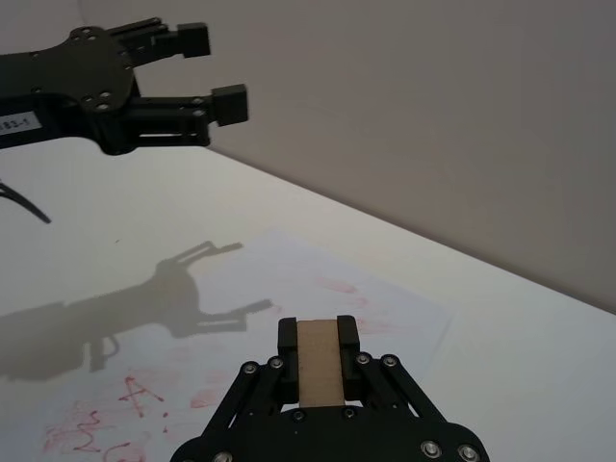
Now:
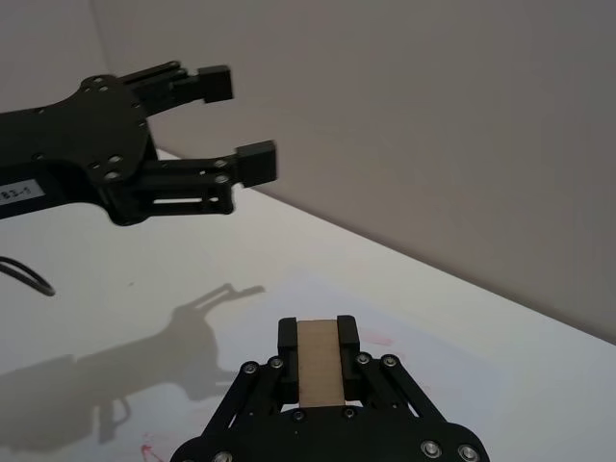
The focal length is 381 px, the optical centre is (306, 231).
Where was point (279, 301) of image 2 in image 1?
[257, 256]
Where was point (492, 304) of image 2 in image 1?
[451, 259]
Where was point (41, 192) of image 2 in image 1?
[39, 125]
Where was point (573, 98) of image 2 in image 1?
[517, 64]
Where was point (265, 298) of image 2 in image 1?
[243, 253]
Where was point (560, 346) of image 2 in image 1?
[509, 292]
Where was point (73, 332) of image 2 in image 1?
[62, 282]
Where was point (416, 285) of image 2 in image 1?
[383, 242]
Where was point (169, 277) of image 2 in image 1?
[153, 235]
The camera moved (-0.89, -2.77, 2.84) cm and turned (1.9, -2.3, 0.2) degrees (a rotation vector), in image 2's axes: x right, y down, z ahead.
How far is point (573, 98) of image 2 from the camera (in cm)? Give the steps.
Same point in image 1: (517, 64)
Lens distortion: small
Corrected for the turn = (517, 64) rotated by (-1.9, 2.3, -0.2) degrees = (534, 74)
Parallax in x = 534 − 573 = -39 px
Pixels from centre = 534 − 306 = 228 px
Depth = (focal length × move right − pixels from centre × move ahead) ÷ parallax = (381 × (-0.89) − 228 × 2.84) ÷ (-39) = (-339.09 − 647.52) ÷ (-39) = -986.61 ÷ (-39) = 25.3 cm
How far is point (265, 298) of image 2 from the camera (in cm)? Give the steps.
Same point in image 1: (243, 253)
Lens distortion: small
Corrected for the turn = (243, 253) rotated by (-1.9, 2.3, -0.2) degrees = (259, 266)
Parallax in y = 266 − 298 = -32 px
Pixels from centre = 266 − 231 = 35 px
Depth = (focal length × move down − pixels from centre × move ahead) ÷ parallax = (381 × (-2.77) − 35 × 2.84) ÷ (-32) = (-1055.37 − 99.4) ÷ (-32) = -1154.77 ÷ (-32) = 36.1 cm
